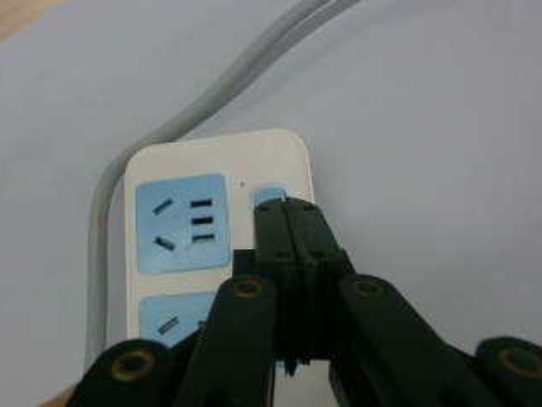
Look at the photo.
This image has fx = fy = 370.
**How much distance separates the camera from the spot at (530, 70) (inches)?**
6.8

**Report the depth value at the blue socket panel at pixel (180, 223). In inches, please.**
5.2

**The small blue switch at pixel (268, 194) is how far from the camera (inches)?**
5.3

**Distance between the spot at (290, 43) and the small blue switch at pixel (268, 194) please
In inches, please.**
3.5

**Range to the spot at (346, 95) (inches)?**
6.9

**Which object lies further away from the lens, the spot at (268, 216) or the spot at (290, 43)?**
spot at (290, 43)

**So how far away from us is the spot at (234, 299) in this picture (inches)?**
2.7

